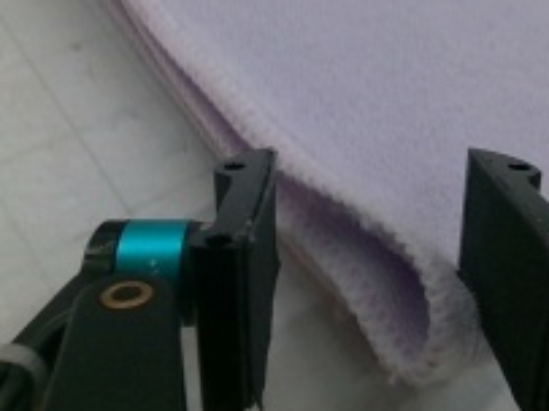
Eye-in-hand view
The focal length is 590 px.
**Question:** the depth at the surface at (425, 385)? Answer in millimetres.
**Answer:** 109 millimetres

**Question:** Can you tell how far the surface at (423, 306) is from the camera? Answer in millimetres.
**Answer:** 94 millimetres

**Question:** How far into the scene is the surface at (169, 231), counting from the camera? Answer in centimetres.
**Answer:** 8.0 centimetres

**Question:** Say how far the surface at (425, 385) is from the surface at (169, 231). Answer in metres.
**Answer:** 0.059 metres

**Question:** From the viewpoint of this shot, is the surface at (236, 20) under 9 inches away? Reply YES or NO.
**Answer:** YES

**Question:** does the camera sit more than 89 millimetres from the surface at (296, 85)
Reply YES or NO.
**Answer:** YES

